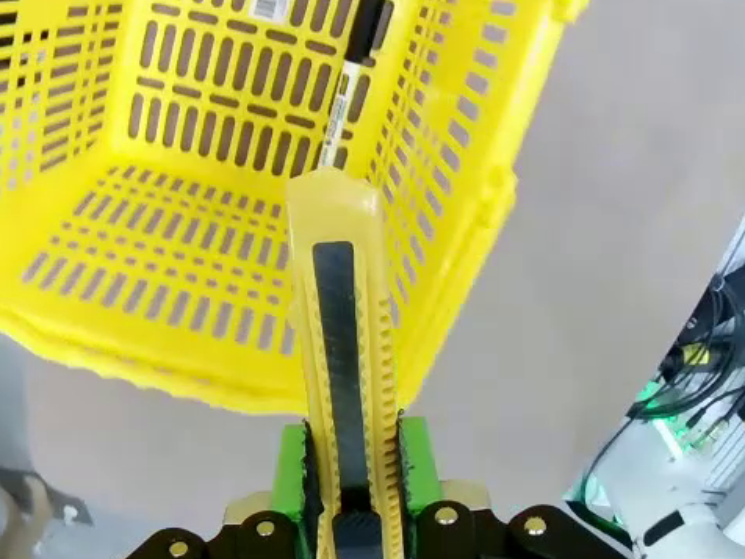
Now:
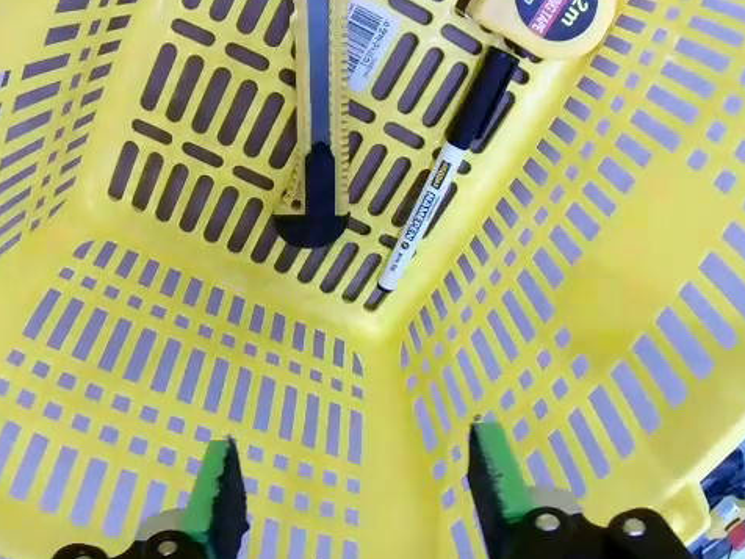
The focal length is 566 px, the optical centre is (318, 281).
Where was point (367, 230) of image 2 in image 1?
[312, 125]
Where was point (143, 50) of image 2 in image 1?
[135, 28]
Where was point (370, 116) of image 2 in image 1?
[293, 39]
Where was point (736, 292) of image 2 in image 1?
[498, 36]
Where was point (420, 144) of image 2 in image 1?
[333, 52]
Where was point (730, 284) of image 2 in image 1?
[495, 35]
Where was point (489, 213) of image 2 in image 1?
[393, 89]
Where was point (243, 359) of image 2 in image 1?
[231, 223]
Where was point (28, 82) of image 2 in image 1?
[60, 40]
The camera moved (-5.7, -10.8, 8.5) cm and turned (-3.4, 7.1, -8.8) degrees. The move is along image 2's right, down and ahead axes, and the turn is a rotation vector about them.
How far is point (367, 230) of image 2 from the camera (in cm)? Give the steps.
Match in image 1: (312, 125)
Lens distortion: small
Without the rotation = (312, 125) rotated by (3.4, -7.1, 8.8) degrees = (268, 83)
Disparity in y = 83 - 230 = -147 px
Pixels from centre = 83 - 281 = -198 px
Depth = (focal length * move down - pixels from centre * move ahead) / disparity = (566 * (-10.8) - (-198) * 8.5) / (-147) = (-6112.8 - (-1683)) / (-147) = -4429.8 / (-147) = 30.1 cm
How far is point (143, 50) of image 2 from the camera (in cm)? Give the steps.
Match in image 1: (135, 28)
Lens distortion: too large to triangulate
Depth: about 23.9 cm
